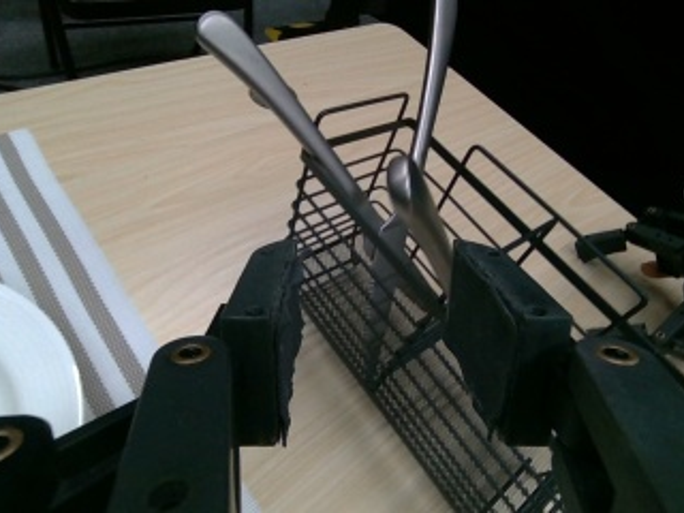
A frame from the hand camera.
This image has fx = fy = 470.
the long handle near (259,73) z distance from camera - 20.6 centimeters.
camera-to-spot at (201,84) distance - 45.6 centimeters.
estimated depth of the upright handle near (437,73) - 25.4 centimeters.
